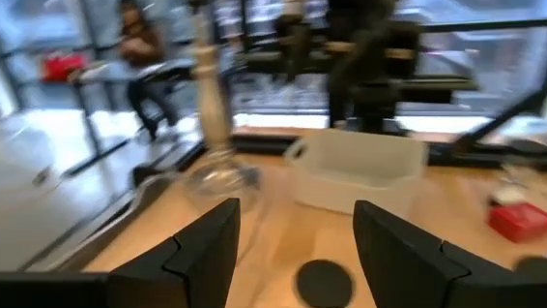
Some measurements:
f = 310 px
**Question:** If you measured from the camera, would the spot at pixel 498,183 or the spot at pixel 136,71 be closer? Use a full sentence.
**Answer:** Of the spot at pixel 498,183 and the spot at pixel 136,71, nearest the camera position is the spot at pixel 498,183.

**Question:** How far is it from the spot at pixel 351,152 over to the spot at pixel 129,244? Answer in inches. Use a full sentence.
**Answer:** In the real scene, the spot at pixel 351,152 and the spot at pixel 129,244 are separated by 15.4 inches, point to point.

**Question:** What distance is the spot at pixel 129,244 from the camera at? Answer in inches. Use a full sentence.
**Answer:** From where the picture was taken, the spot at pixel 129,244 is about 17.3 inches away.

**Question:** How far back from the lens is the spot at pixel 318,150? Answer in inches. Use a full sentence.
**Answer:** The spot at pixel 318,150 lies at roughly 23.0 inches from the camera.

